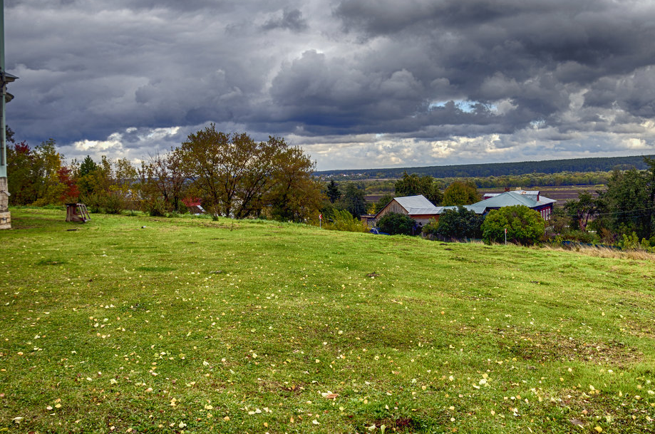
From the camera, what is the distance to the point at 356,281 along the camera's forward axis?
14382 millimetres

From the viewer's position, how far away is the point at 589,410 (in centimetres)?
625

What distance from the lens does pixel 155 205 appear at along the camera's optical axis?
35043mm

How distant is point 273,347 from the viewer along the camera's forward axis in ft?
28.4

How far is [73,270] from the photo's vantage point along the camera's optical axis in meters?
13.9

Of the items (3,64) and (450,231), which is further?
(450,231)

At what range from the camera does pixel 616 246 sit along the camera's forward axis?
5841 cm

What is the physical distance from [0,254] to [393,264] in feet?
45.2

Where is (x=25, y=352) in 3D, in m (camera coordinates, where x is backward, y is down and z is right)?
(-8.08, 2.28, -5.09)

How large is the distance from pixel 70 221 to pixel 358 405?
24263 millimetres

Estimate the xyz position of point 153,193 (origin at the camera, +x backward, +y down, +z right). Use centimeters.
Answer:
(-4916, -262, -1856)

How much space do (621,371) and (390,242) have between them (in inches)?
694

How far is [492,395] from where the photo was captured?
676cm

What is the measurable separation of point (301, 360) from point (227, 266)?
8.10 meters

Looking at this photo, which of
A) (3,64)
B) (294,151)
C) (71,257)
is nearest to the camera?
(71,257)

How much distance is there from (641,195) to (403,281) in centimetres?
8028

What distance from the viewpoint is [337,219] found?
47.4 metres

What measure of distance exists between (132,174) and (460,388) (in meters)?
58.6

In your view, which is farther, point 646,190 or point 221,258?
point 646,190

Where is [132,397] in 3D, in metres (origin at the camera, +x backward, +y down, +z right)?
(-6.66, 2.55, -2.75)

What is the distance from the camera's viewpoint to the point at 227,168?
49926mm

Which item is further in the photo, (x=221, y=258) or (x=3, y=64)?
(x=3, y=64)

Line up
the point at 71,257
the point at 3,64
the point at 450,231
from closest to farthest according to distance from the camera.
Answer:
the point at 71,257 → the point at 3,64 → the point at 450,231
